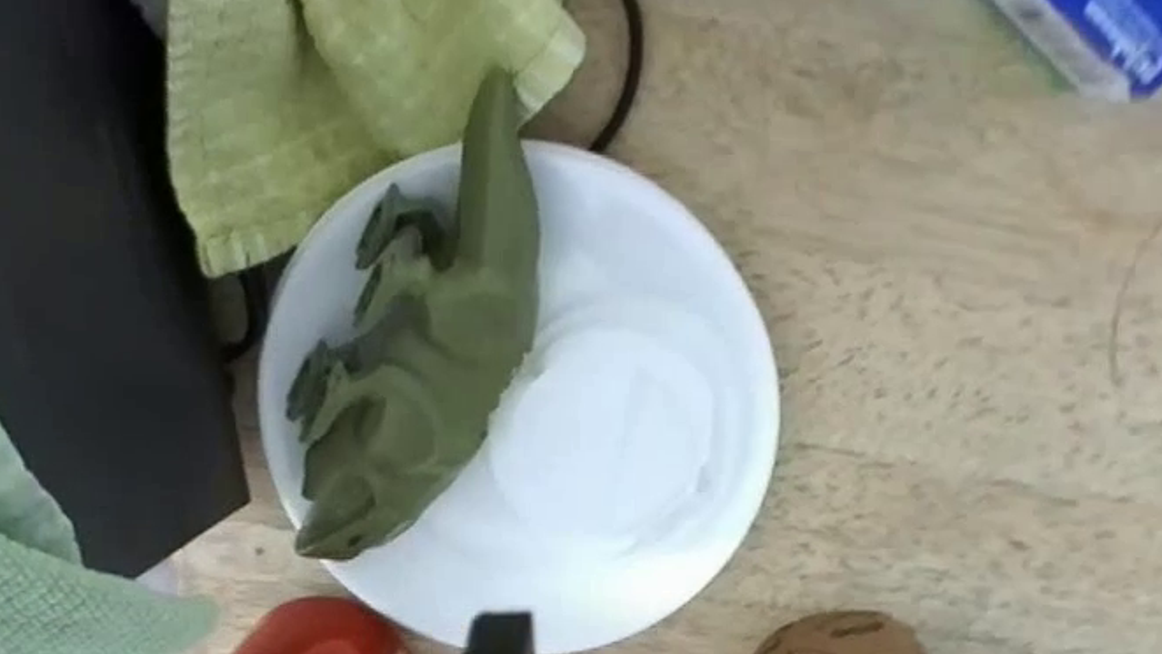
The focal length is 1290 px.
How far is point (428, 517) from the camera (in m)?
0.443
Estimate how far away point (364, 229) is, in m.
0.407
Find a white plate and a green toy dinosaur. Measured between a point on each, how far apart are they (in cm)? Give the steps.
White plate: at (586, 521), depth ≈ 42.5 cm
Green toy dinosaur: at (391, 403), depth ≈ 39.5 cm
Offset across the image ≈ 6.9 cm
Depth offset = 42.5 - 39.5 = 3.0 cm
Total distance = √(offset across the image² + depth offset²) = √(6.9² + 3.0²) = 7.5 cm
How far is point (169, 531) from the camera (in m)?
0.377
